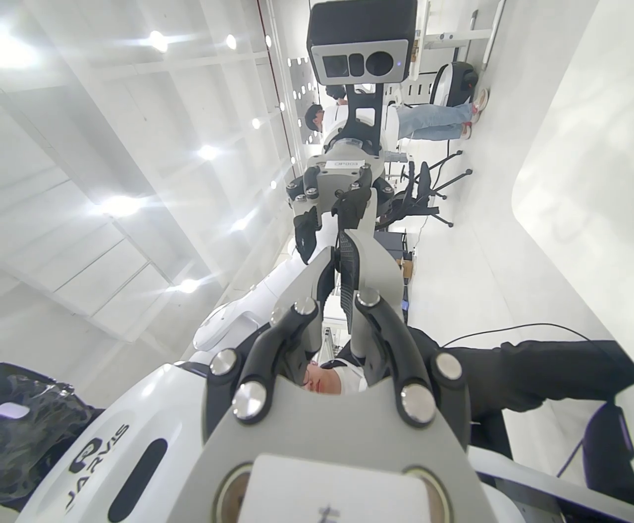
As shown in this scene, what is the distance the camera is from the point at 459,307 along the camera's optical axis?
7.211 feet

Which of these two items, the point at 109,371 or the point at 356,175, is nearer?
the point at 356,175

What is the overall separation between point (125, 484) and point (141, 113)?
4252 mm

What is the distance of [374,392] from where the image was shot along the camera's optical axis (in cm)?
6.1

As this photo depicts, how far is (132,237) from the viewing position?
314.8 cm

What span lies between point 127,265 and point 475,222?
4392 millimetres

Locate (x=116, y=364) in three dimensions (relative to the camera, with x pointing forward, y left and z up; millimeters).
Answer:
(3180, 3164, -1726)

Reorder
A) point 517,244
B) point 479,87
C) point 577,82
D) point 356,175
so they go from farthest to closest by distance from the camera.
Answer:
point 479,87, point 517,244, point 577,82, point 356,175

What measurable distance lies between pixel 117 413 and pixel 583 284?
61.7 cm

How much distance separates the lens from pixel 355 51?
0.138 m

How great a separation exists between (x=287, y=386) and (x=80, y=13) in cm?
461.9

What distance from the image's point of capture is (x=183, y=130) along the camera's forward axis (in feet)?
11.614

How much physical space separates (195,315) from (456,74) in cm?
512.2

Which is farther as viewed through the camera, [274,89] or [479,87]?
[274,89]

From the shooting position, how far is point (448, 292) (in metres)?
2.500

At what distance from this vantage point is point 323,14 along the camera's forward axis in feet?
0.436

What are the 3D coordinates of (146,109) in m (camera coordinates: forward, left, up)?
(3.090, 2.650, 1.895)

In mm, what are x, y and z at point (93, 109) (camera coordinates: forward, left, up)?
(2672, 2945, 1646)

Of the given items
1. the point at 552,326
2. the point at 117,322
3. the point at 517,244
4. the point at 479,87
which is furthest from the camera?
the point at 117,322

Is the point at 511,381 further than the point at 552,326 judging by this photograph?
No

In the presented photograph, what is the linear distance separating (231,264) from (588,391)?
16.082 feet

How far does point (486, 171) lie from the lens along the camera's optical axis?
188.4 cm

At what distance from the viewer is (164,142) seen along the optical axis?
10.888 feet
